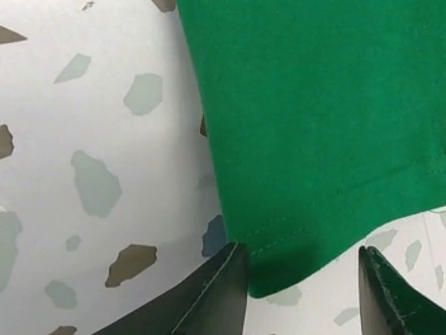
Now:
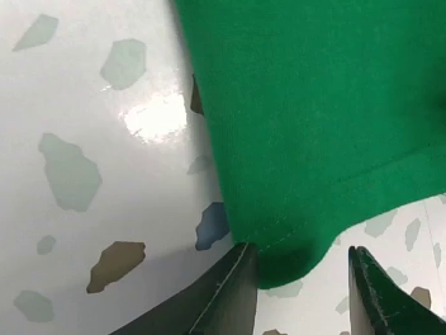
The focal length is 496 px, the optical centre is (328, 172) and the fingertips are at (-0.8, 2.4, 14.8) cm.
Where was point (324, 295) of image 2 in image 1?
[323, 307]
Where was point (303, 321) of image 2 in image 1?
[302, 329]
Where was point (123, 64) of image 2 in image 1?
[143, 94]
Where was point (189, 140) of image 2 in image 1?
[196, 159]
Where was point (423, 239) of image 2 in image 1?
[424, 260]
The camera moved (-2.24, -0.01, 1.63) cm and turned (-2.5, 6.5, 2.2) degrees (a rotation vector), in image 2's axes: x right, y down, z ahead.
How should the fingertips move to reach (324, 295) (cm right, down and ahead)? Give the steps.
Same point in image 1: (323, 307)
Lens distortion: small
Corrected for the turn = (323, 307) rotated by (2.5, -6.5, -2.2) degrees = (272, 286)
Disparity in x = 272 - 324 = -52 px
Pixels from centre = 272 - 328 = -56 px
Depth = (focal length × move right - pixels from centre × move ahead) / disparity = (496 × (-2.24) - (-56) × 1.63) / (-52) = (-1111.04 - (-91.28)) / (-52) = -1019.76 / (-52) = 19.6 cm
Right of the camera = (x - centre x) × depth / focal length = (324 - 328) × 19.6 / 496 = -0.2 cm
Down from the camera = (y - centre y) × depth / focal length = (295 - 172) × 19.6 / 496 = 4.9 cm
Offset = (right, down, depth) - fingertips = (-0.2, 4.9, 19.6) - (-0.8, 2.4, 14.8) = (0.6, 2.5, 4.8) cm
Between the fingers? no
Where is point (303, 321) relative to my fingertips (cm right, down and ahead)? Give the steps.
Same point in image 1: (302, 329)
Lens distortion: small
Corrected for the turn = (302, 329) rotated by (2.5, -6.5, -2.2) degrees = (251, 309)
Disparity in x = 251 - 303 = -52 px
Pixels from centre = 251 - 328 = -77 px
Depth = (focal length × move right - pixels from centre × move ahead) / disparity = (496 × (-2.24) - (-77) × 1.63) / (-52) = (-1111.04 - (-125.51)) / (-52) = -985.53 / (-52) = 19.0 cm
Right of the camera = (x - centre x) × depth / focal length = (303 - 328) × 19.0 / 496 = -1.0 cm
Down from the camera = (y - centre y) × depth / focal length = (321 - 172) × 19.0 / 496 = 5.7 cm
Offset = (right, down, depth) - fingertips = (-1.0, 5.7, 19.0) - (-0.8, 2.4, 14.8) = (-0.2, 3.3, 4.2) cm
Between the fingers? no
